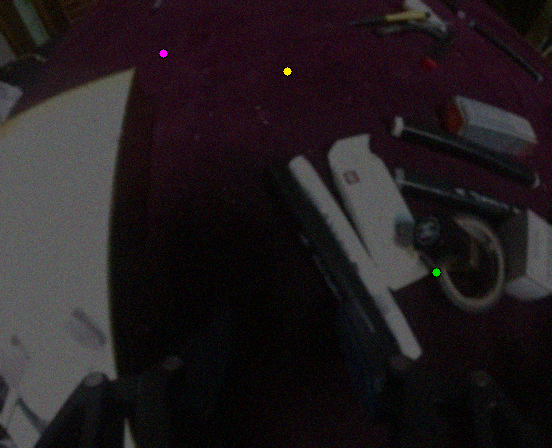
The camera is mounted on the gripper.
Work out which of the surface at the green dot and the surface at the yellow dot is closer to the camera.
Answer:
The surface at the green dot, it seems.
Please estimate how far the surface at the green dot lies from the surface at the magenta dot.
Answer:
28.4cm or so.
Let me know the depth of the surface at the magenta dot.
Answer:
About 21.2cm from the camera.
